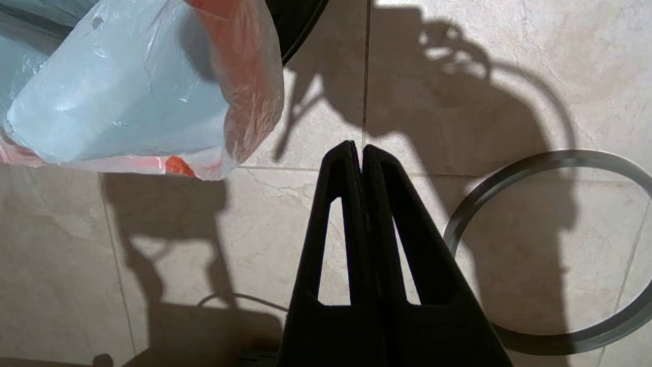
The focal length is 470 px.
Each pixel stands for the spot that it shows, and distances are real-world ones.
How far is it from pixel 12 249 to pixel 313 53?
0.47 m

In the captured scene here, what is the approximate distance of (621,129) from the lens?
1.532ft

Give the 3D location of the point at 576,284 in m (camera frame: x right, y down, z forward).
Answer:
(0.287, 0.115, 0.542)

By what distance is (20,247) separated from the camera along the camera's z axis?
23.92 inches

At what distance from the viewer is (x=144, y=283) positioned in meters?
0.61

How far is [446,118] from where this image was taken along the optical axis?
0.48 metres

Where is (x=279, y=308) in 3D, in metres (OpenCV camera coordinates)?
(-0.060, 0.160, 0.606)

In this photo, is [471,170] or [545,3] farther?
[471,170]

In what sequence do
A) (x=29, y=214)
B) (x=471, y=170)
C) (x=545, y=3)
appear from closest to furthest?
(x=545, y=3)
(x=471, y=170)
(x=29, y=214)

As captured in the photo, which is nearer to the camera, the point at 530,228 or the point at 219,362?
the point at 530,228

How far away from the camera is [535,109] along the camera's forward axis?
46.7cm

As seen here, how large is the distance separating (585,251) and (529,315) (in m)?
0.10

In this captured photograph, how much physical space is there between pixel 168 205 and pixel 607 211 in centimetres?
48.9

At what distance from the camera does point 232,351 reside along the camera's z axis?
640 mm

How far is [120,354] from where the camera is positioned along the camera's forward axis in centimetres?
66.4

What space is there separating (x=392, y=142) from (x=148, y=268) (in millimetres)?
346

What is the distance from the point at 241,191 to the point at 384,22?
240mm

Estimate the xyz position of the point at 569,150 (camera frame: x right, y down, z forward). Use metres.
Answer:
(0.248, -0.034, 0.481)

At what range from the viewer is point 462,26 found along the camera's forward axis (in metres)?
0.44

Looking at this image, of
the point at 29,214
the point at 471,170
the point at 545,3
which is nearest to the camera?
the point at 545,3

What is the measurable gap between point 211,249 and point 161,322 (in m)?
0.14

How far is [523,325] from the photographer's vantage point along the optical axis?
0.57 metres

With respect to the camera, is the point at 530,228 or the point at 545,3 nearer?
the point at 545,3
